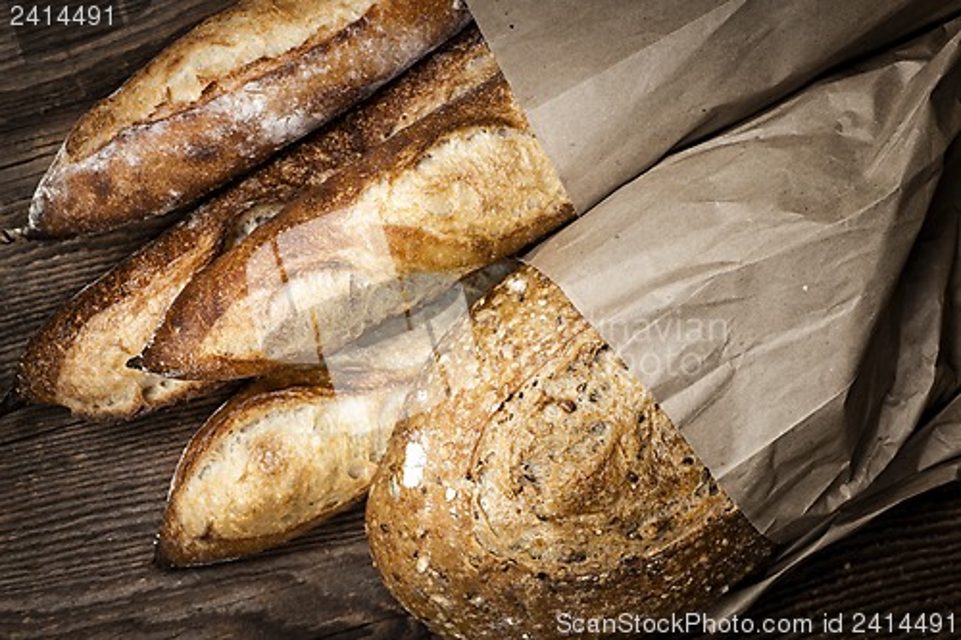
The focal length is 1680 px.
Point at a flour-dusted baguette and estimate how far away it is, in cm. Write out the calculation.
Position in the image: (214, 227)
Endpoints: (22, 400), (479, 35)
Size in pixels = √((479 − 22)² + (400 − 35)²) = 585 px
Physical size ≈ 29.0 cm
Distance = focal length × physical size / size in pixels = 1680 × 29.0 / 585 = 83.3 cm
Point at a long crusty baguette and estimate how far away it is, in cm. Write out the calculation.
Position in the image: (368, 245)
Endpoints: (148, 368), (537, 145)
Size in pixels = √((537 − 148)² + (368 − 145)²) = 448 px
Physical size ≈ 20.7 cm
Distance = focal length × physical size / size in pixels = 1680 × 20.7 / 448 = 77.6 cm
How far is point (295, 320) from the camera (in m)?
0.777
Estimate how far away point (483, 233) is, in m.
0.780
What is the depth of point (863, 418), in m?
0.789
